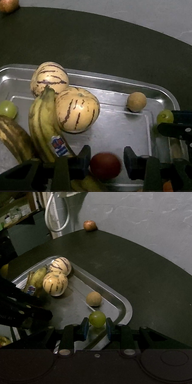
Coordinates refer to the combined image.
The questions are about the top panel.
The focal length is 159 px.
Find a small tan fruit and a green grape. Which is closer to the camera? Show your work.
Small tan fruit: at (137, 101), depth ≈ 20.7 cm
Green grape: at (6, 109), depth ≈ 16.4 cm
Comparison: 16.4 < 20.7
Closer: green grape
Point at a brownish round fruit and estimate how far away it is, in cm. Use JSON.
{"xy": [8, 3], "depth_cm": 28.7}
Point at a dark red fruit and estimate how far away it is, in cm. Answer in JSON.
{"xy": [105, 165], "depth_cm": 13.2}
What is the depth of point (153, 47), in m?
0.334
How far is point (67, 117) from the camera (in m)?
0.154
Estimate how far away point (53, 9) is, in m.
0.358
